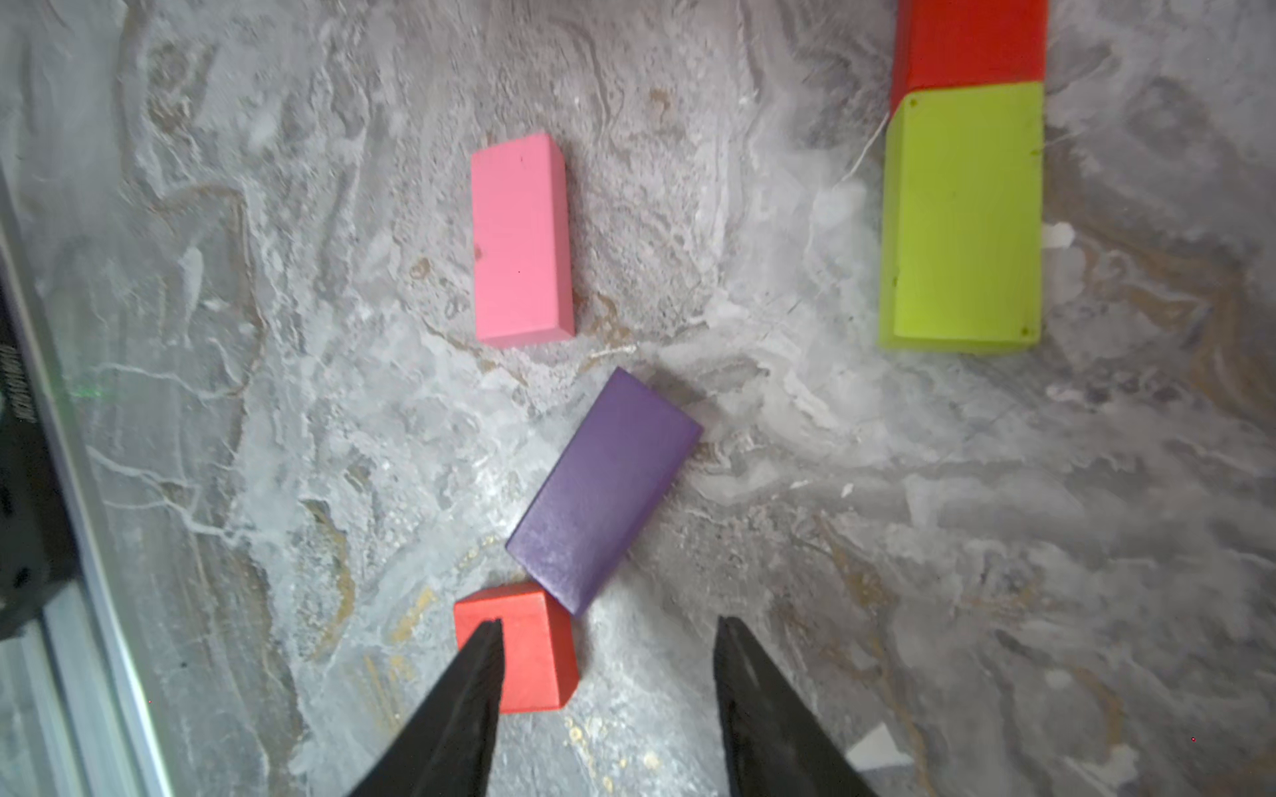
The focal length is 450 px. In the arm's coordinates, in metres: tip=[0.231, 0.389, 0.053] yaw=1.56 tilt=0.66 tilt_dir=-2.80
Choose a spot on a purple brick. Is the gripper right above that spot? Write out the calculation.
Purple brick: at (604, 489)
Going straight down, the gripper lands at: (649, 597)
Error right in the picture ≈ -0.010 m
Error up in the picture ≈ 0.030 m
Picture right, in the arm's axes = (cos(yaw), sin(yaw)) = (cos(1.56), sin(1.56)) = (0.011, 1.000)
Picture up, in the arm's axes = (-sin(yaw), cos(yaw)) = (-1.000, 0.011)
Move = error right · picture right + error up · picture up = -0.010 · (0.011, 1.000) + 0.030 · (-1.000, 0.011) = (-0.030, -0.010) m
Goal = tip + move = (0.231, 0.389) + (-0.030, -0.010) = (0.201, 0.379) m
Length of the move = √((-0.030)² + (-0.010)²) = 0.032 m
Lined up (within 0.02 m)? 0.032 ≥ 0.02, so no
